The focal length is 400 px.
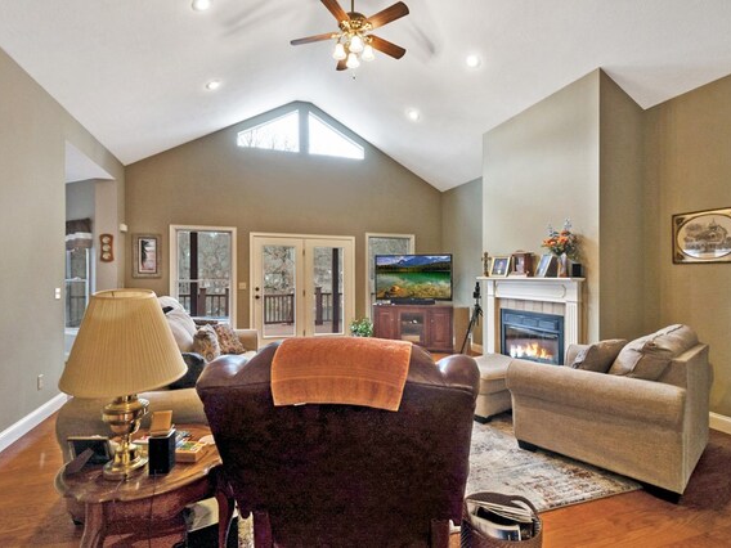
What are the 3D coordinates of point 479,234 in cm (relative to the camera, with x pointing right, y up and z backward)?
(193, 66, -675)

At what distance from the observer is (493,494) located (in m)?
1.83

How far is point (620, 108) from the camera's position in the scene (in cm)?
395

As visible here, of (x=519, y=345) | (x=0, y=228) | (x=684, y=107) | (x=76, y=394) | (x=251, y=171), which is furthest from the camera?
(x=251, y=171)

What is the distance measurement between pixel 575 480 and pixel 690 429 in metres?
0.74

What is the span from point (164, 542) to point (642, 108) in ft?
17.1

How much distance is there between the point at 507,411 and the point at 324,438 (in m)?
3.00

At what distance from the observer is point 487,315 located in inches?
211

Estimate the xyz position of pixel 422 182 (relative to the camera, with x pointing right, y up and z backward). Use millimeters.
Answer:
(1118, 1787, -7758)

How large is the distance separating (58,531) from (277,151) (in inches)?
234

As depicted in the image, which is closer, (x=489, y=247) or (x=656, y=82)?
(x=656, y=82)

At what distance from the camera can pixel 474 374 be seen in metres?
1.15

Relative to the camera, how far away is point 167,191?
630cm

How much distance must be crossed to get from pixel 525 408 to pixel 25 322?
158 inches

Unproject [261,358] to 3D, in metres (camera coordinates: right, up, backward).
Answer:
(-0.31, -0.25, -1.19)

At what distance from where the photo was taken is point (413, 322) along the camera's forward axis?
6733mm

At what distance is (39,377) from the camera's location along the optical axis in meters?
3.57

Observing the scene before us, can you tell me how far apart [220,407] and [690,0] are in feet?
13.7

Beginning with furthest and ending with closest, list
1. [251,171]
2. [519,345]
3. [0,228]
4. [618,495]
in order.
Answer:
[251,171] → [519,345] → [0,228] → [618,495]

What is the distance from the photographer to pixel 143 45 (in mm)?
3577

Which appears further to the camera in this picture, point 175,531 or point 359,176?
point 359,176

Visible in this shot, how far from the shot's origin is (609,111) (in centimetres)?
388

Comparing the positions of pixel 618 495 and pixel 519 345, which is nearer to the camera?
pixel 618 495
